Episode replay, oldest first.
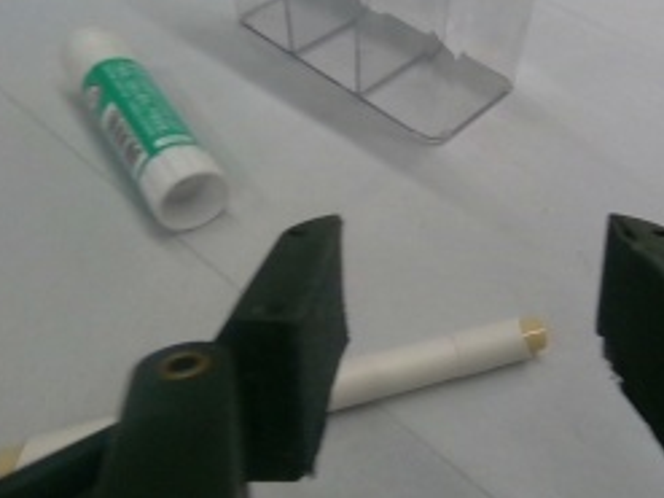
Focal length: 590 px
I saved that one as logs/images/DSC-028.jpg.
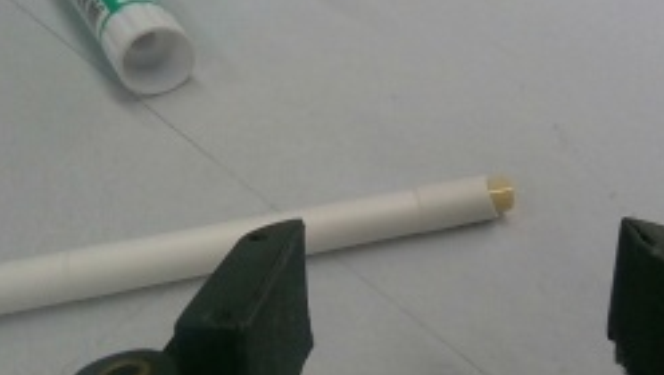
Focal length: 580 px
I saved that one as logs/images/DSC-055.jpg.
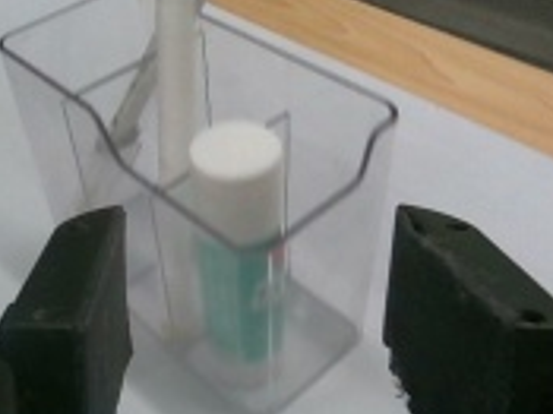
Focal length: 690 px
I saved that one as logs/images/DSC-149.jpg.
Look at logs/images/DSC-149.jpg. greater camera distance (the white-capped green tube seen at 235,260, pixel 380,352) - Pixel 380,352
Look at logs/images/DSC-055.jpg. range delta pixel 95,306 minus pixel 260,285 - 78 mm
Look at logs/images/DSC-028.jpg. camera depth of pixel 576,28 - 277 mm
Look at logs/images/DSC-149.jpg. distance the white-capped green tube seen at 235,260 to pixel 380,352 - 98 mm
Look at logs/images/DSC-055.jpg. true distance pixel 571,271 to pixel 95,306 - 128 mm
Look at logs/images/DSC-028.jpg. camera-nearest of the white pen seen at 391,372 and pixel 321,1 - The white pen seen at 391,372
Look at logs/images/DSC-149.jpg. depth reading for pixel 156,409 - 238 mm
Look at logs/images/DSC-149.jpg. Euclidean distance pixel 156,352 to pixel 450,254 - 187 mm
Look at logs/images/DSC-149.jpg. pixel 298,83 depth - 219 mm
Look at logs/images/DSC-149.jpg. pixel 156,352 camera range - 255 mm
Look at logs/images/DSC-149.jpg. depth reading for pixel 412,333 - 95 mm
